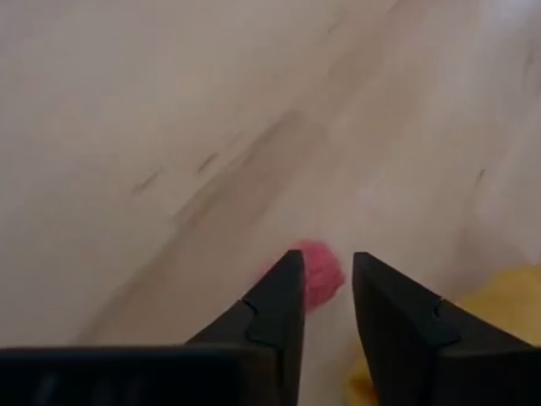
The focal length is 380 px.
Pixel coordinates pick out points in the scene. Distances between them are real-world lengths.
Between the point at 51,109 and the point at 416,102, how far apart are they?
0.521 feet

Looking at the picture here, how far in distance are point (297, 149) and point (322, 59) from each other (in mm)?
50

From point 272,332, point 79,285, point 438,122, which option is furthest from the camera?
point 438,122

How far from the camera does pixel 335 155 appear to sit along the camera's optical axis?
16.7 centimetres

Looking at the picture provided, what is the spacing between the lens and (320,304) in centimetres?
14.5

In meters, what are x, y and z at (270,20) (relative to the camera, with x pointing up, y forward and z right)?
(0.086, 0.180, 0.000)

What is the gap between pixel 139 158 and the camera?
0.148 metres

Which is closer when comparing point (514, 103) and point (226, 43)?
point (226, 43)

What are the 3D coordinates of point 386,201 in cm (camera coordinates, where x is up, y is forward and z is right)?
(0.1, 16.6, 5.1)

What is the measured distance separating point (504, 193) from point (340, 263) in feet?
0.319

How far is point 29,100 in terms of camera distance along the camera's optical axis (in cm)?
14.6

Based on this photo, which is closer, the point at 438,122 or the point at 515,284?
the point at 515,284

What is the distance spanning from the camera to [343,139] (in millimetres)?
170

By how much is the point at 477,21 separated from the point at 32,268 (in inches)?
9.79

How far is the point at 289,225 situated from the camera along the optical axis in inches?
6.03

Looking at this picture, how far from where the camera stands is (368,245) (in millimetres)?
158

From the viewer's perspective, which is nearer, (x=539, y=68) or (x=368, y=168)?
(x=368, y=168)

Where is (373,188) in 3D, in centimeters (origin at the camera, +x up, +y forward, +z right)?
(0.6, 16.6, 4.5)

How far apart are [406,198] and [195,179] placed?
0.092 m

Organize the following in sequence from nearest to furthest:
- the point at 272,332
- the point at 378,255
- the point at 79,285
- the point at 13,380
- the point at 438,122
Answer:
the point at 13,380 → the point at 272,332 → the point at 79,285 → the point at 378,255 → the point at 438,122

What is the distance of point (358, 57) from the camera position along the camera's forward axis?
0.608 feet

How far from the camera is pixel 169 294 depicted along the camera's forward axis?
0.137 metres

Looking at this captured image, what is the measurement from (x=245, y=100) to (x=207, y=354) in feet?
0.467
